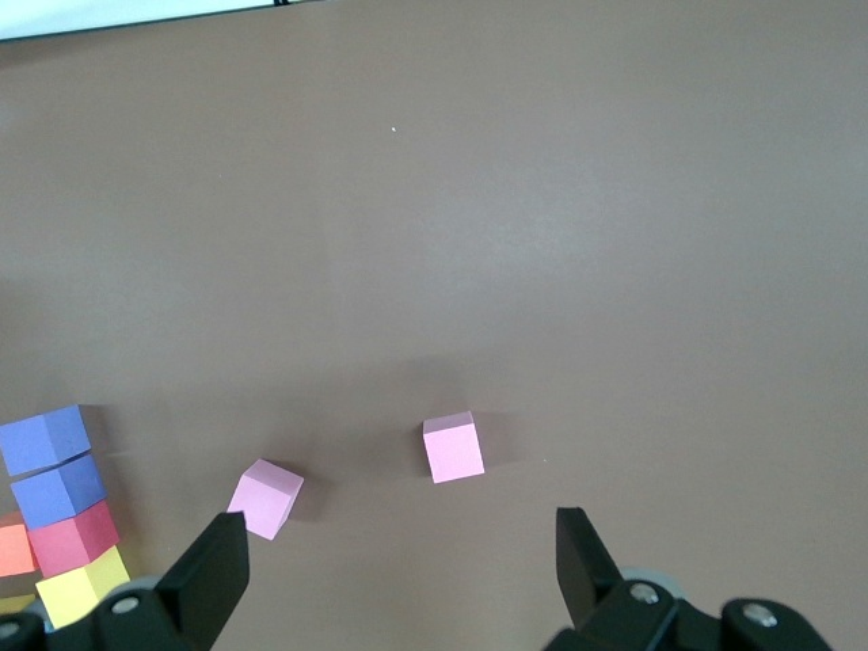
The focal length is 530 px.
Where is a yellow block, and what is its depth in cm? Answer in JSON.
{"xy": [71, 593], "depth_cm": 62.0}
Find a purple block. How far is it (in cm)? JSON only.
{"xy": [266, 491], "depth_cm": 61.0}
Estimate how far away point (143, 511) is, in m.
0.677
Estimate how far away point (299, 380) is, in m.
0.661
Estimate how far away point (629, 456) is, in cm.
66.2
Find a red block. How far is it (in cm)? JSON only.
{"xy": [71, 543], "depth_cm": 62.1}
